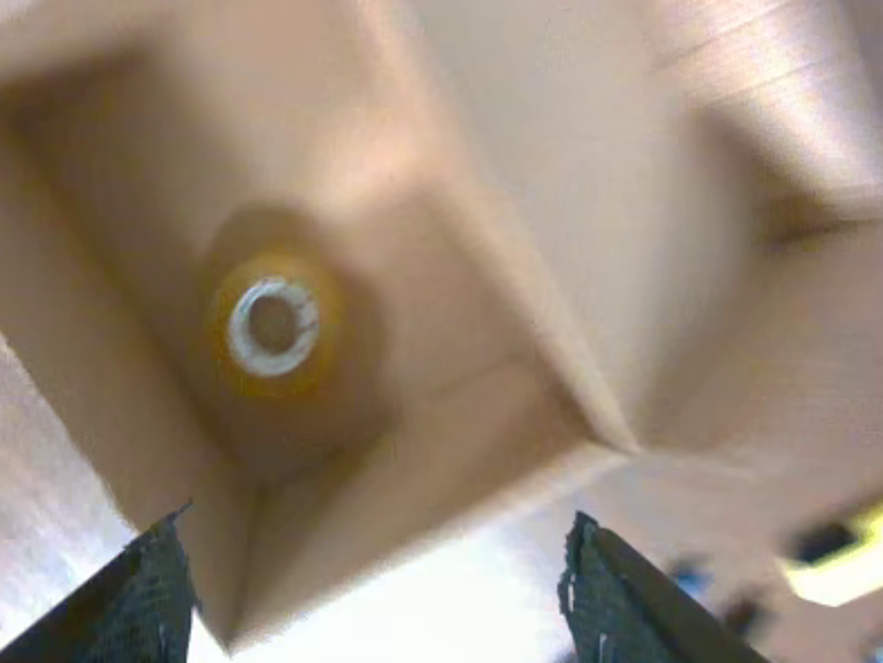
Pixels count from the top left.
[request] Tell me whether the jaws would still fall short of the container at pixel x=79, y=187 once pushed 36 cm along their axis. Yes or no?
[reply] no
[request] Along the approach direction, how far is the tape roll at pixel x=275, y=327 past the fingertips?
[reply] 0.192 m
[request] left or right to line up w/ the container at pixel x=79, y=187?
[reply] left
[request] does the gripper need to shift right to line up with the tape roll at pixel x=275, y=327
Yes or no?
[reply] no
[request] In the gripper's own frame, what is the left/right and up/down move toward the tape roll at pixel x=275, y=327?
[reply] 0.045 m to the left, 0.064 m down
